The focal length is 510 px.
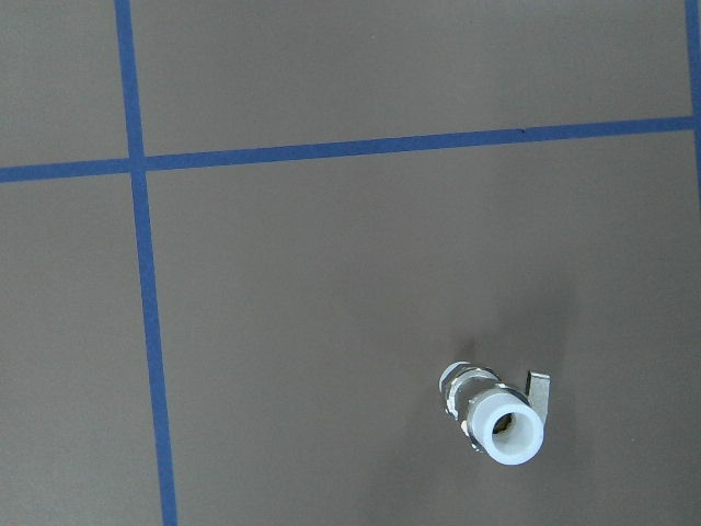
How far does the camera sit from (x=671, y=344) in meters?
0.38

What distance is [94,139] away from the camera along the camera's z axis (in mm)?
343

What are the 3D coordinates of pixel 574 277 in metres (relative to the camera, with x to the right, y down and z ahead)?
(0.163, 0.009, 0.369)

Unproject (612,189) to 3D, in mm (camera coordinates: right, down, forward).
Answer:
(191, -55, 369)

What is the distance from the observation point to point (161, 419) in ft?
1.16

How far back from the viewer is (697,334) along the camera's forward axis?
377mm

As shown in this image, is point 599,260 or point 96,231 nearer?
point 96,231

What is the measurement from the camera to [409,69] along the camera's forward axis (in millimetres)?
356

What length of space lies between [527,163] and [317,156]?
0.15 meters

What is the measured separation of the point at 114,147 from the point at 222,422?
20.3 centimetres

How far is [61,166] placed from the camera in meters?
0.34

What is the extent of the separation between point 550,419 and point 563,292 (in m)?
0.09

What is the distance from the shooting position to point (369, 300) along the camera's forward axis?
36.0 cm

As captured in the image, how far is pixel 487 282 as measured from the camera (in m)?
0.36

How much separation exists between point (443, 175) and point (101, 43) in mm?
250

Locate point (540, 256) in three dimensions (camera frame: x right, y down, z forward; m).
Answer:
(0.137, -0.006, 0.367)

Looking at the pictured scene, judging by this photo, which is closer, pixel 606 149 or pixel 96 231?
pixel 96 231

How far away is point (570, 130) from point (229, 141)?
0.24 meters

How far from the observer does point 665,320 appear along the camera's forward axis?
14.75 inches

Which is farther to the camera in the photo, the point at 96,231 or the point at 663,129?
the point at 663,129

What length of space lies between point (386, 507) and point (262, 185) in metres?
0.24
